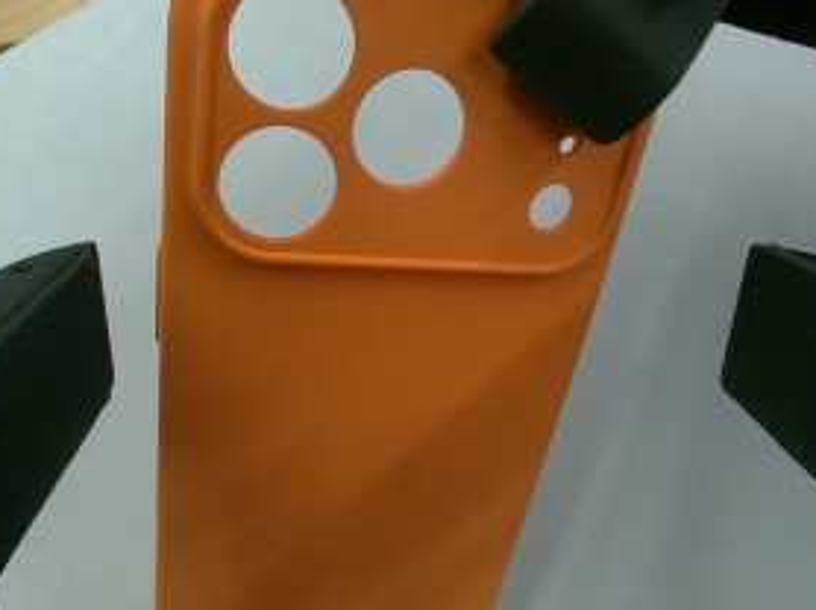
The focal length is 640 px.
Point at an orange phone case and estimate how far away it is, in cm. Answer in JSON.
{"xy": [374, 338], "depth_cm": 9.4}
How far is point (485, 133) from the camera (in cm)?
8.8
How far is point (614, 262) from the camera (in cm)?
27.1
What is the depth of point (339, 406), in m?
0.101
